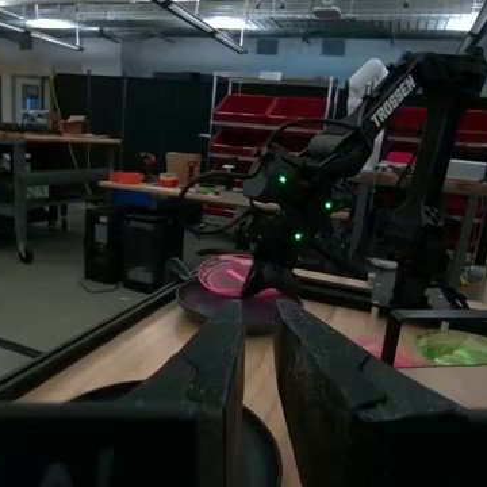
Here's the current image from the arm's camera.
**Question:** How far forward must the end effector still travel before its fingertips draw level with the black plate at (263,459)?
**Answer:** 17.7 centimetres

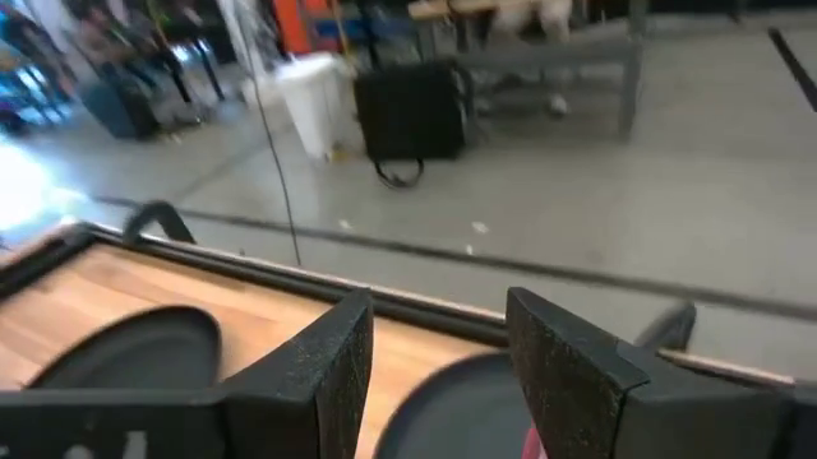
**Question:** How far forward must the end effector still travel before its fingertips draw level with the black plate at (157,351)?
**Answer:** 25.8 centimetres

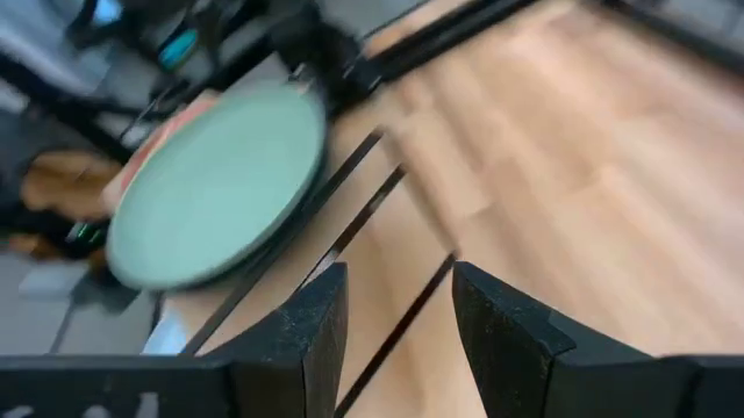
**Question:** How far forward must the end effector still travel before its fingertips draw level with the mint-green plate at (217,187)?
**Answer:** 20.5 centimetres

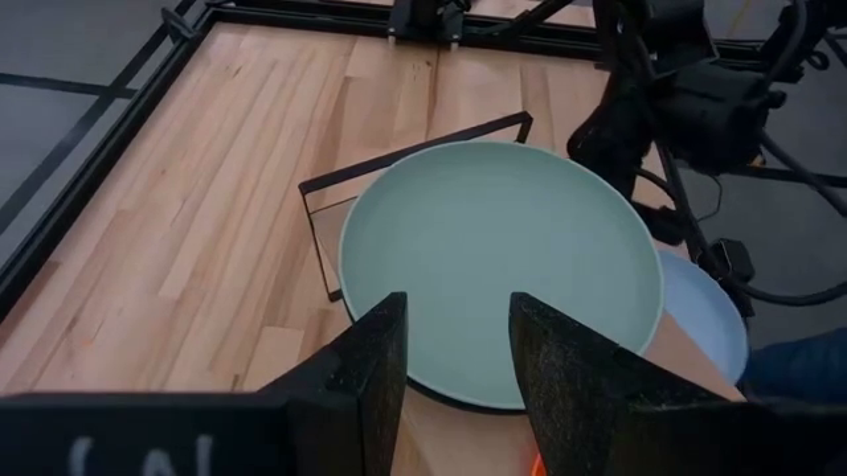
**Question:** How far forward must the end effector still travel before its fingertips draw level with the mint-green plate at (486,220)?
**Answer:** 19.8 centimetres

